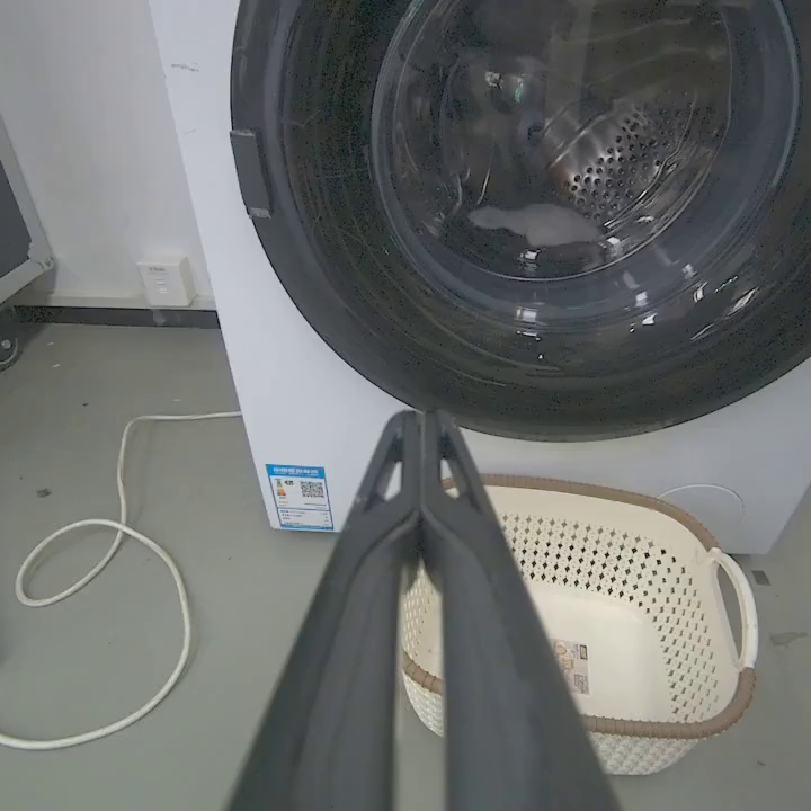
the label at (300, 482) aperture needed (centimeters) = 7.0
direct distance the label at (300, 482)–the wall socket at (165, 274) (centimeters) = 69.8
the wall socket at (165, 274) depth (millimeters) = 1112
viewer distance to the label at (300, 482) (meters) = 0.642
